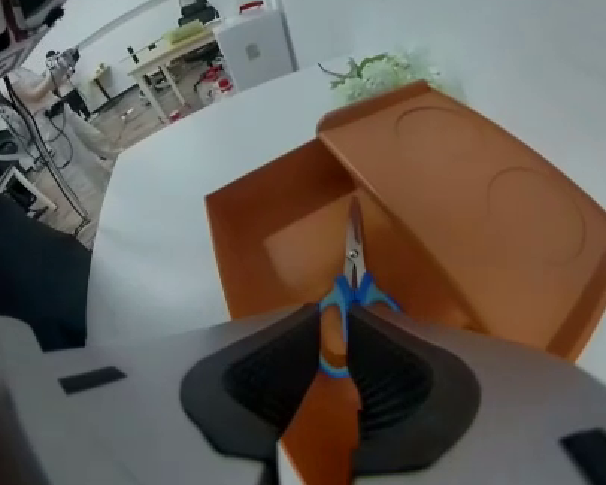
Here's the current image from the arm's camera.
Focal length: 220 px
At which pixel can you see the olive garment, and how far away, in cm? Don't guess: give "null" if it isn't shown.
null
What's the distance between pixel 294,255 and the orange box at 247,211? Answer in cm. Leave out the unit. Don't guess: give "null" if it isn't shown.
6.3
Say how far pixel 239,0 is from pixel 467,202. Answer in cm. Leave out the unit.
100.6
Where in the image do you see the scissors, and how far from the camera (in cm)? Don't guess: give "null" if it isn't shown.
355,266, 17.3 cm
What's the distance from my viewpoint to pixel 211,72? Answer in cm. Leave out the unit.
111.4
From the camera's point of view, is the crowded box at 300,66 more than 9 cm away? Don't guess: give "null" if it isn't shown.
null
